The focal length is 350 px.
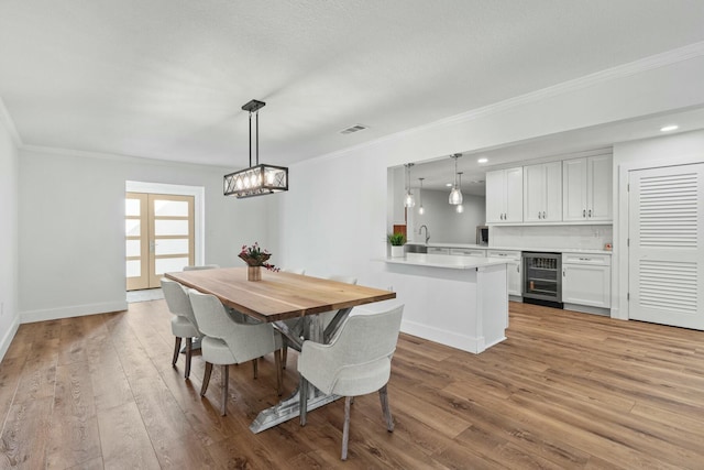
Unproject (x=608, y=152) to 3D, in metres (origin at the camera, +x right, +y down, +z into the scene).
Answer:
(3.77, -1.21, 5.10)

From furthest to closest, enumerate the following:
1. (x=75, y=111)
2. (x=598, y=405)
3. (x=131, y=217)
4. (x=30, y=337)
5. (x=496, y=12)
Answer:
1. (x=131, y=217)
2. (x=30, y=337)
3. (x=75, y=111)
4. (x=598, y=405)
5. (x=496, y=12)

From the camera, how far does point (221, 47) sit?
2271 mm

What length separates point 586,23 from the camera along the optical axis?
2.04m

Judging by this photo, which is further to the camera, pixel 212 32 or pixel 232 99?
pixel 232 99

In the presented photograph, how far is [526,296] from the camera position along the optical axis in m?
5.77

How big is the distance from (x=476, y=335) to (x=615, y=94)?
2.35 metres

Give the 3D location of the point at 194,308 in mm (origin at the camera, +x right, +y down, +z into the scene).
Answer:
(-1088, 508, 2396)

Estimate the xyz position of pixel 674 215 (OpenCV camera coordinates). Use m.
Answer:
(4.01, -0.25, 4.31)

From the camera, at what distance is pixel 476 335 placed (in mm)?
3480

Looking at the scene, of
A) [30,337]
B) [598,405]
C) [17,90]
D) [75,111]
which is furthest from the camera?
[30,337]

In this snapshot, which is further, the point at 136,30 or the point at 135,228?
the point at 135,228

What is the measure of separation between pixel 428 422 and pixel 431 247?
17.4ft

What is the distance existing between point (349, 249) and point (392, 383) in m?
2.55

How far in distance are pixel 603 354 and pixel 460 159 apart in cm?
328

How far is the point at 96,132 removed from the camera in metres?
4.18

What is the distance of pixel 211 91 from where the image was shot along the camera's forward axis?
2973 mm

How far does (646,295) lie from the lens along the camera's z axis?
453 cm

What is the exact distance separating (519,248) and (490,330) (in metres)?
2.89

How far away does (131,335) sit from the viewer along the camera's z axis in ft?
13.6

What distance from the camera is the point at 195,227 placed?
685 cm

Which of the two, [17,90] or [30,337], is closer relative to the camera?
[17,90]

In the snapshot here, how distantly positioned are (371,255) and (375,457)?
3.00 metres
